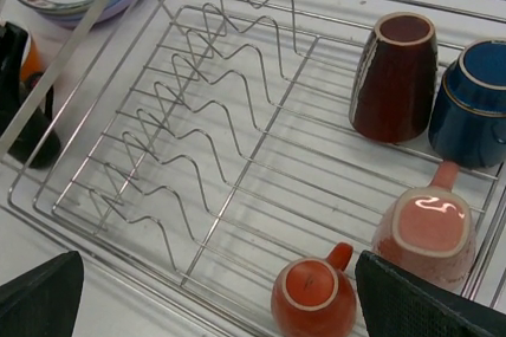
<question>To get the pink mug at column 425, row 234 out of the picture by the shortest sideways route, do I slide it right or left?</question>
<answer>right</answer>
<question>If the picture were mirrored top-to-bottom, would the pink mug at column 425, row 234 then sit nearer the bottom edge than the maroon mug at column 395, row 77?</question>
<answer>no</answer>
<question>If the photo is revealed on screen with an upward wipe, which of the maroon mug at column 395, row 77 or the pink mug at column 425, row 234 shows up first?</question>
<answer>the pink mug</answer>
